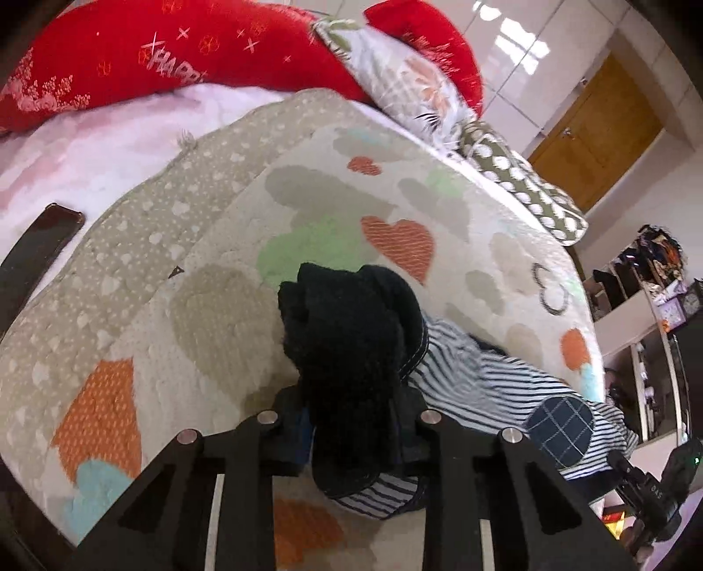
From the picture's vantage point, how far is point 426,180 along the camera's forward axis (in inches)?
14.60

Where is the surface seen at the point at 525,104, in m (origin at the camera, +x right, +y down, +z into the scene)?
(1.236, -1.333, 1.226)

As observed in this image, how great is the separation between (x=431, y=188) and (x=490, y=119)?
1776 millimetres

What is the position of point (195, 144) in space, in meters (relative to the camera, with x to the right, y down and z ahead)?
(-0.172, -0.167, 0.231)

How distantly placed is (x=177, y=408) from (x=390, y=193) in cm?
31.4

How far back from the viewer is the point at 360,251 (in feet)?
0.832

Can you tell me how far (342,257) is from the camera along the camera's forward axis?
24.2 centimetres

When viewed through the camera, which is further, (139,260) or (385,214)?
(385,214)

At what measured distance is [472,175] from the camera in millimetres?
506

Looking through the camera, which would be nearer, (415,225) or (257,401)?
(257,401)

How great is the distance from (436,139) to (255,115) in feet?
1.228

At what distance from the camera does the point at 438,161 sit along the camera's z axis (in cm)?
45.9

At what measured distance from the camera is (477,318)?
0.268 metres

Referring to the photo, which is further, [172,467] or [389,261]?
[389,261]

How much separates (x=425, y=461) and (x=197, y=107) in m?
0.516

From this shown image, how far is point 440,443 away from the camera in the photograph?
0.065 meters

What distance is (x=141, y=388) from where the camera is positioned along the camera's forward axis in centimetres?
12.5
